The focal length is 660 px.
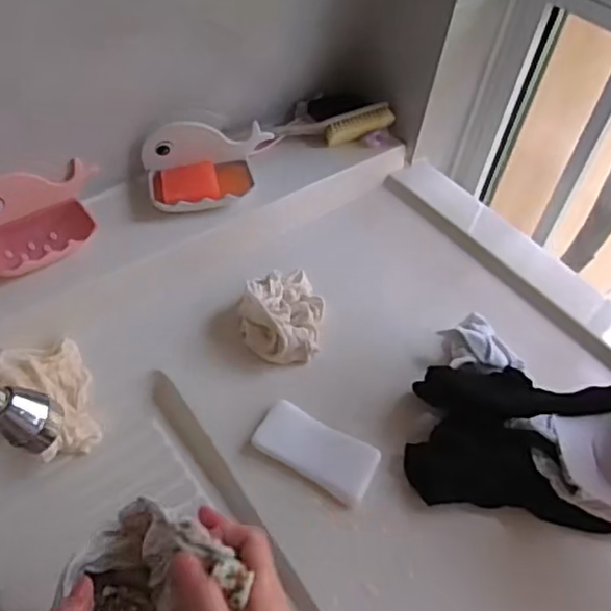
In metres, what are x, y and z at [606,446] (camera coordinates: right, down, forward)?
(0.257, 0.118, 0.648)

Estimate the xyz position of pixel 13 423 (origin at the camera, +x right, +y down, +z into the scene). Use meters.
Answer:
(-0.204, 0.082, 0.444)

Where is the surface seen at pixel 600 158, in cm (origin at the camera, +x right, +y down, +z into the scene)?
(48.1, -25.2, 117.2)

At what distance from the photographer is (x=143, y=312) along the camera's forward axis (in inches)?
28.41

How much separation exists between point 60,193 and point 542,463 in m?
0.552

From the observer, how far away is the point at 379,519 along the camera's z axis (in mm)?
613

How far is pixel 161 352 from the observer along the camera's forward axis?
73.2 cm

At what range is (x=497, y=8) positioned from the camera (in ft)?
2.635

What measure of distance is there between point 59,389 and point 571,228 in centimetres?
97.6

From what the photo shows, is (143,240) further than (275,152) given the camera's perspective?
No

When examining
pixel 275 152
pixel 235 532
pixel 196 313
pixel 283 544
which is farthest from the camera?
pixel 275 152

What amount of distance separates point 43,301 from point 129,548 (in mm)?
290

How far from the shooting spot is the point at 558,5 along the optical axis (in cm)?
76.8

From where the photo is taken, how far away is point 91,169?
0.713 meters

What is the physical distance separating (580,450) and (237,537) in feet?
1.160

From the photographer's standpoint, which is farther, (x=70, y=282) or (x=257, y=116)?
(x=257, y=116)

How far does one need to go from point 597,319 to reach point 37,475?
2.141ft

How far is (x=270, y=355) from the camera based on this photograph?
68.8 centimetres

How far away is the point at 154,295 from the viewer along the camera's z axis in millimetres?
726

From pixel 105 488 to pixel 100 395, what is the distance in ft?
0.380

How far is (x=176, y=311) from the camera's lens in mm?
738

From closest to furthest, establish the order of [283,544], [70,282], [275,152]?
1. [283,544]
2. [70,282]
3. [275,152]
